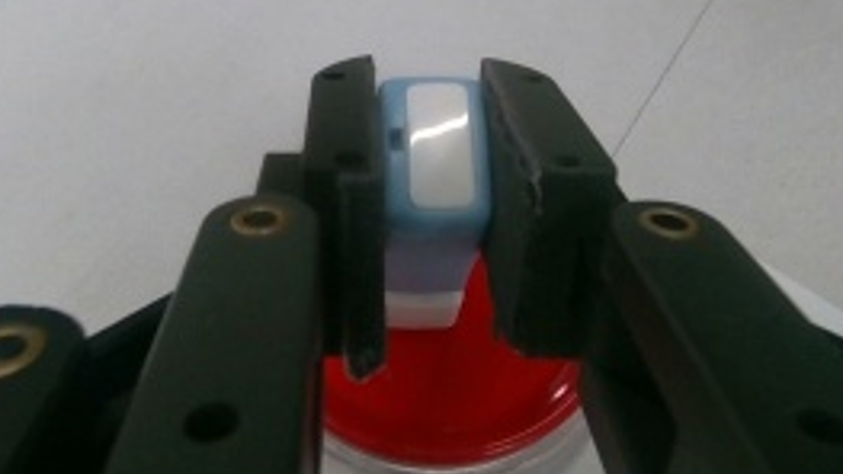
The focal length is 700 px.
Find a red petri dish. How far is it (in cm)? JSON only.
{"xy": [459, 401], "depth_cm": 12.9}
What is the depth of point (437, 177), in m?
0.10
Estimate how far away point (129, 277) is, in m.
0.15
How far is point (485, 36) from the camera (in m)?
0.18
